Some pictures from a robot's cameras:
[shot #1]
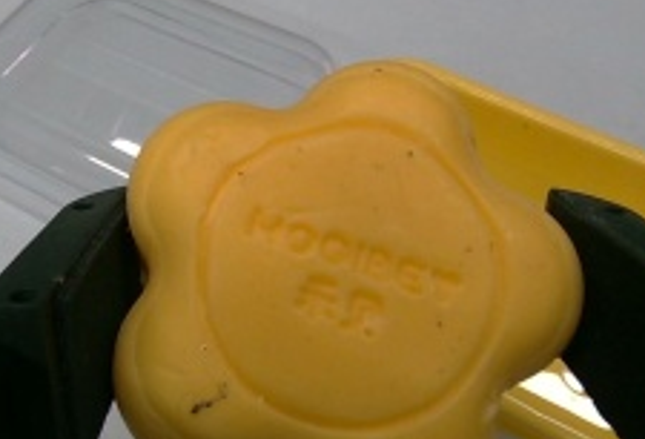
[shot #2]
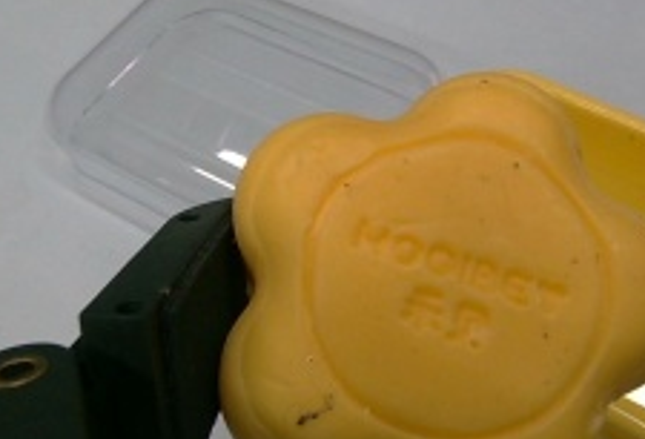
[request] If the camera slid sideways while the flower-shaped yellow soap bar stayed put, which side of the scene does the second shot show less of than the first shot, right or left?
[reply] Right.
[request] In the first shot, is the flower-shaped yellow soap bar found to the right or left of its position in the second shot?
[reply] Left.
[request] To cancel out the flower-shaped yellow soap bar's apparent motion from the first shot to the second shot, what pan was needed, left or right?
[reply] Right.
